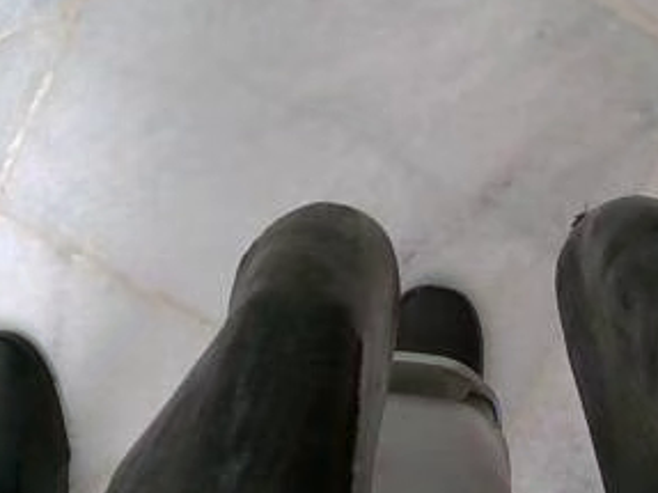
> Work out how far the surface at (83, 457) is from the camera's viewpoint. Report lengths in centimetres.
63.5 cm
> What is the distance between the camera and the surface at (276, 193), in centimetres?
61.5 cm
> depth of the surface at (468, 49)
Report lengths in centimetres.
59.9 cm
